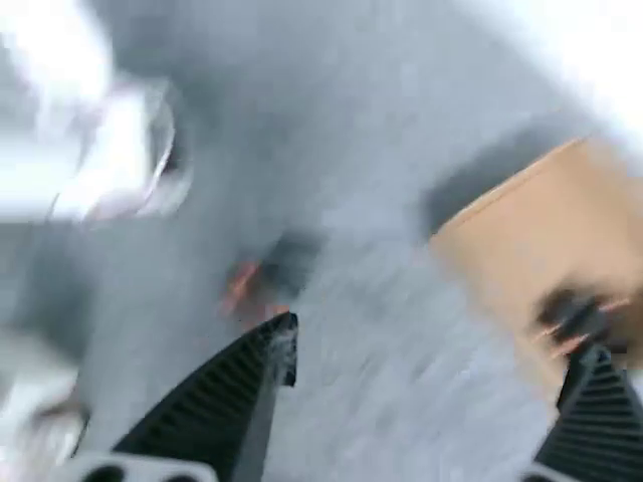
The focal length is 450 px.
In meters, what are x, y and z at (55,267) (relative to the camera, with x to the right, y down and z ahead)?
(-0.200, 0.019, 0.328)

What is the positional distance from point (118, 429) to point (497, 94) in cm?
41.5

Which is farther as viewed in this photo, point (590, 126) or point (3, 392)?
point (590, 126)

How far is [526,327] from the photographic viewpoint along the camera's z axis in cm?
34.9

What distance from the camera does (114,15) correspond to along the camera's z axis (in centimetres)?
40.8

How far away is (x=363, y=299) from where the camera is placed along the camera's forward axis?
0.345 meters

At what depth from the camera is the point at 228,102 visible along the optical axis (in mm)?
390

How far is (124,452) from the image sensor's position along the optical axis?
0.076 metres

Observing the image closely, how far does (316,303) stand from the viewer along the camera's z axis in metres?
0.341

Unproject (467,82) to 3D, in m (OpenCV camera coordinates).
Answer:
(0.126, -0.149, 0.427)

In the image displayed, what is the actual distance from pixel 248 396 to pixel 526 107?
41.6cm

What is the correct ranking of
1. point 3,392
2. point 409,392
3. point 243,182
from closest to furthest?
1. point 3,392
2. point 409,392
3. point 243,182

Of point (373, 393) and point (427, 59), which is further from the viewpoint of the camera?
point (427, 59)

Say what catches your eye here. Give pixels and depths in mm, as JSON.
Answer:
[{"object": "box wall", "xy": [522, 241], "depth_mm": 374}]

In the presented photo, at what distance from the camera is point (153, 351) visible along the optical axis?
317 millimetres

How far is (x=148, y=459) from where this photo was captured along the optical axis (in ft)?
0.238

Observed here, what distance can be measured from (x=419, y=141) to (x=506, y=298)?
0.152 meters

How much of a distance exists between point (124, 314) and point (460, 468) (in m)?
0.259
